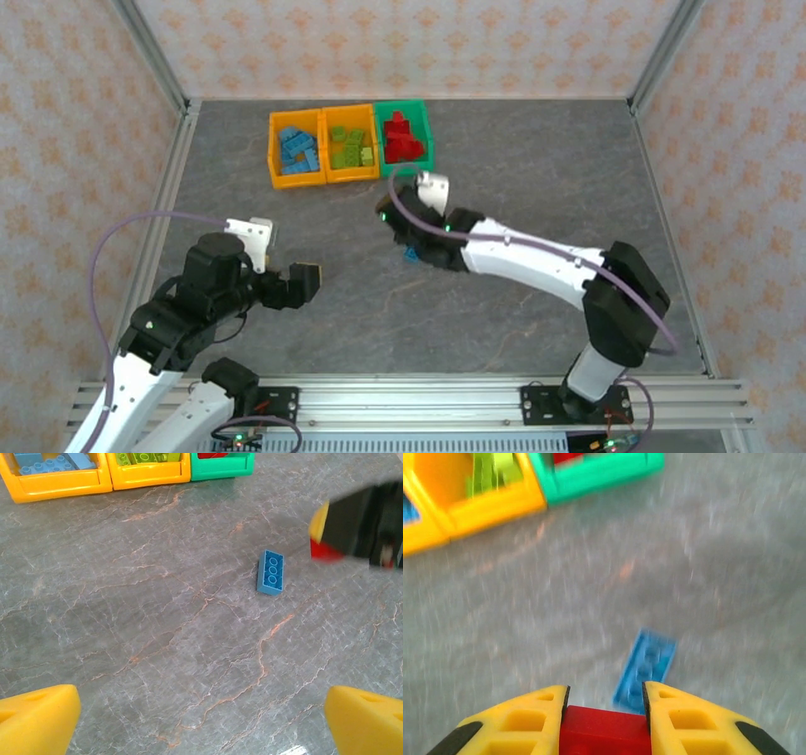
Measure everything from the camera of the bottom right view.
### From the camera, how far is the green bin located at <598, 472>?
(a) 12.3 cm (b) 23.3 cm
b

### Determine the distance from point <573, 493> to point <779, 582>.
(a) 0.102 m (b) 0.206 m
b

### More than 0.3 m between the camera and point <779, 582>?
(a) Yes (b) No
b

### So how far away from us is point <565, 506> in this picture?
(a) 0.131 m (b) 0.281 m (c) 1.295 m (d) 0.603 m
b

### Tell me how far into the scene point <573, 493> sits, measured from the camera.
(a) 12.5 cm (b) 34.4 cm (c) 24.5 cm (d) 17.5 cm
c

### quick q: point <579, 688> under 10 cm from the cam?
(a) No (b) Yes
a

